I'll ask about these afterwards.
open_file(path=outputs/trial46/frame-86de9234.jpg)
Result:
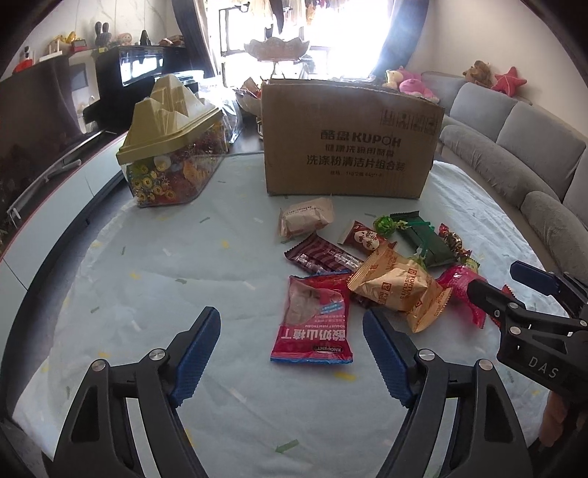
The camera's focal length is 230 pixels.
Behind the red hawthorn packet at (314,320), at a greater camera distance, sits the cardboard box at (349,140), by 8.2 cm.
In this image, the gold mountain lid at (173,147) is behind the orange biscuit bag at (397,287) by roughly 8.3 cm.
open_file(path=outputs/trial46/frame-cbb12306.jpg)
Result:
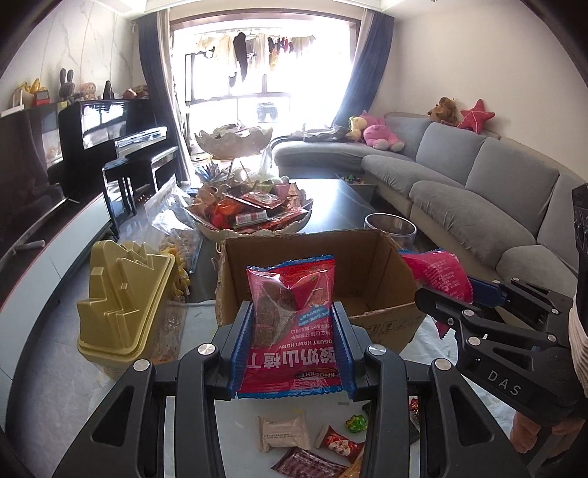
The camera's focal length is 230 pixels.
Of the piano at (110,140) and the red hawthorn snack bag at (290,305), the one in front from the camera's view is the red hawthorn snack bag.
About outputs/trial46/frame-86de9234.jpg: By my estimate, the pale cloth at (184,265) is 21.2 cm from the camera.
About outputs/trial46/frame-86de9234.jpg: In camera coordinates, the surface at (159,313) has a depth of 17.2 cm.
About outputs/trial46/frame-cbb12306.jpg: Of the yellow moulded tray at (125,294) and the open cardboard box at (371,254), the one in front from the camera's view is the yellow moulded tray.
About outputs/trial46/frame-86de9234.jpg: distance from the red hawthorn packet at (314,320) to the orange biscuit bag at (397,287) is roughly 6.4 cm
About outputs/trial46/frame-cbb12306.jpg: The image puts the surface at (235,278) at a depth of 32.1 cm.
